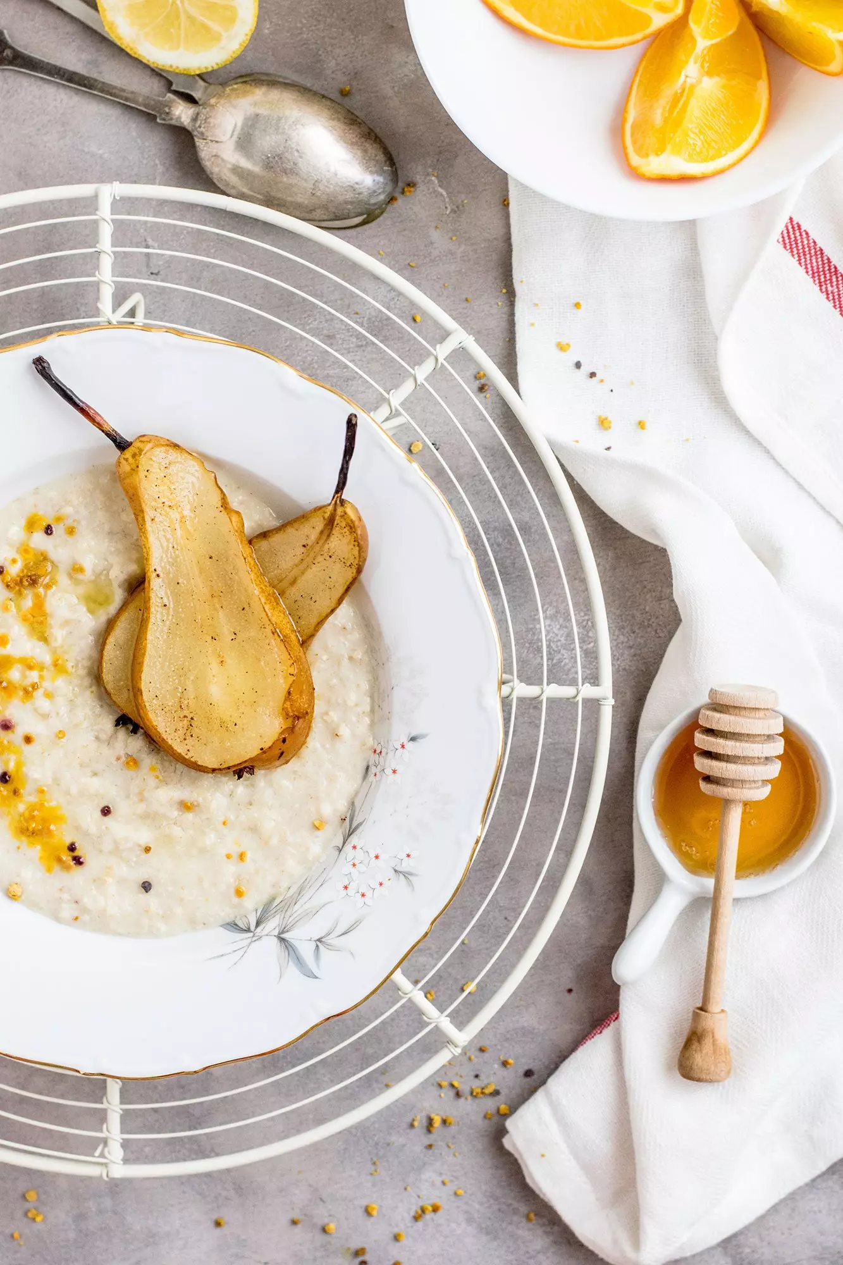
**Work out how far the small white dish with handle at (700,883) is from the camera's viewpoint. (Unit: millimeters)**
463 mm

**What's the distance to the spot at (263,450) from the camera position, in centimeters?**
41.8 cm

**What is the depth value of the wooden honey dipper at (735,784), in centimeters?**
43.6 cm

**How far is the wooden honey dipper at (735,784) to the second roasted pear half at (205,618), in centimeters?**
16.9 cm

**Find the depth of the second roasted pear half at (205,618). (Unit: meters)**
0.411 m

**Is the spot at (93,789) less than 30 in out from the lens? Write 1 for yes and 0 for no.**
1

